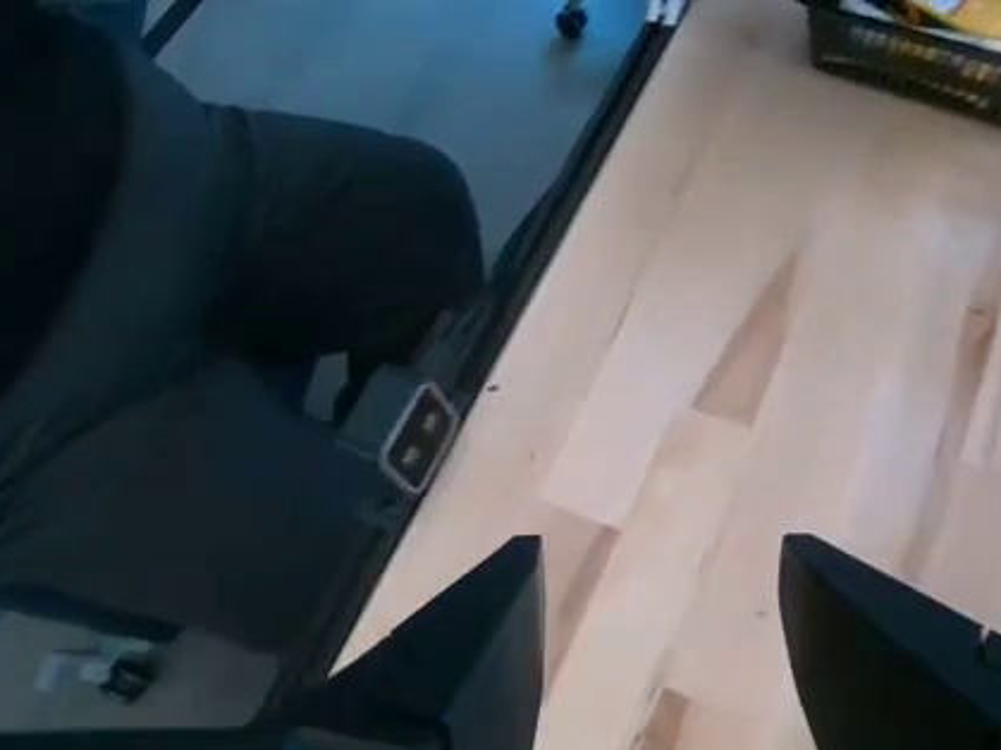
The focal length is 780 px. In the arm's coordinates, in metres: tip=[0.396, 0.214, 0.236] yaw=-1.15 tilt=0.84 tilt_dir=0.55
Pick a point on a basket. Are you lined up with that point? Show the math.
Basket: at (947, 72)
Spot straight below the gripper: (710, 733)
Gap right in the picture ≈ 0.145 m
Gap up in the picture ≈ 0.327 m
Picture right, in the arm's axes = (cos(yaw), sin(yaw)) = (cos(-1.15), sin(-1.15)) = (0.408, -0.913)
Picture up, in the arm's axes = (-sin(yaw), cos(yaw)) = (0.913, 0.408)
Move = gap right × picture right + gap up × picture up = 0.145 × (0.408, -0.913) + 0.327 × (0.913, 0.408) = (0.358, 0.001) m
New position = tip + move = (0.396, 0.214) + (0.358, 0.001) = (0.754, 0.215) m
Distance to move = √(0.358² + 0.001²) = 0.358 m
Lined up (within 0.02 m)? 0.358 ≥ 0.02, so no
